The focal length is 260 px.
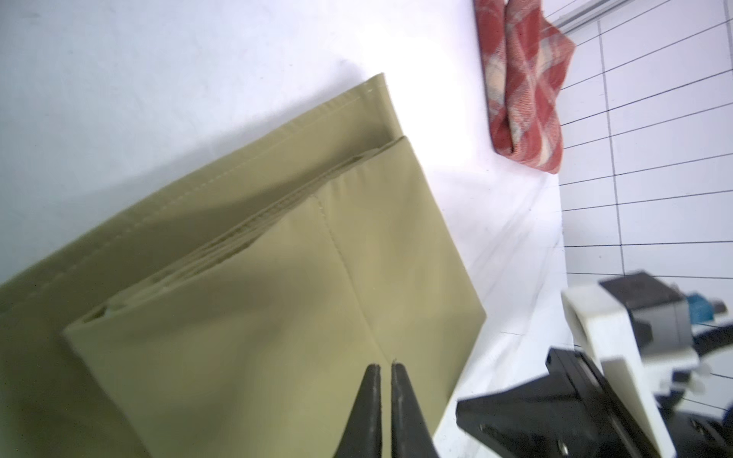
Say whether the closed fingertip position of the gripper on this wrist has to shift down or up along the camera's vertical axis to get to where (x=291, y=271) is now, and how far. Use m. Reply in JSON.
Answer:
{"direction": "up", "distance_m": 0.032}

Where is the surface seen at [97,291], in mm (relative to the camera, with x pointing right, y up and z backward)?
(-97, -20, -89)

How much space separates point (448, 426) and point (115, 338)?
24.2 cm

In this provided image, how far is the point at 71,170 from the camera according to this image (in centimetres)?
8.6

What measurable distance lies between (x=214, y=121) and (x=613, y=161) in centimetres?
75.0

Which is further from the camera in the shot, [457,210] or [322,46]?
[457,210]

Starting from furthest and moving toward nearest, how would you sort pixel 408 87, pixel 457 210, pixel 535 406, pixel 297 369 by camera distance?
pixel 457 210 → pixel 408 87 → pixel 535 406 → pixel 297 369

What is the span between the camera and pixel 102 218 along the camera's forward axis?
9.0 centimetres

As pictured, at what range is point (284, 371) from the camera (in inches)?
4.79

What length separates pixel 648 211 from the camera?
1.730 feet

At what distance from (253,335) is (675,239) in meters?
0.748

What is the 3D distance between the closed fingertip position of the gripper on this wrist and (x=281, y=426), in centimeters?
6.2

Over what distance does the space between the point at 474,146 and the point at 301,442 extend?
30.0 cm

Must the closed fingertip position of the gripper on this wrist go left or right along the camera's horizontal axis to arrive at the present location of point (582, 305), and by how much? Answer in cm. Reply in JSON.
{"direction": "right", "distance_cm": 11.8}

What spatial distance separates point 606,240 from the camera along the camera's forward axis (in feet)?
1.891

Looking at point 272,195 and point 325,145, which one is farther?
point 325,145

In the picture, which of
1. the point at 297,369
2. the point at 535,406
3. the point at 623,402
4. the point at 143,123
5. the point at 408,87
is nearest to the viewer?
the point at 143,123

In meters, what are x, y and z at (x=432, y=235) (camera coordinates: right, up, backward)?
(0.043, -0.004, -0.196)

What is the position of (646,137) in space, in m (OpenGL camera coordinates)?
(0.553, 0.176, -0.525)

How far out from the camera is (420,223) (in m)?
0.187

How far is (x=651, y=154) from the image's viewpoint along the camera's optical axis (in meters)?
0.521

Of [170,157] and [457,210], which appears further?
[457,210]

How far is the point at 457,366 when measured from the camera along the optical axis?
207mm

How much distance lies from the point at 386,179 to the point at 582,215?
0.651 m

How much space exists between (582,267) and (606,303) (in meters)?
0.595

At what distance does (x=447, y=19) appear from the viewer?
276 millimetres

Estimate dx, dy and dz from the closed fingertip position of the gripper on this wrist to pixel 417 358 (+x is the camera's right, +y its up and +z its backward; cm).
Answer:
(2.9, -3.5, -8.6)
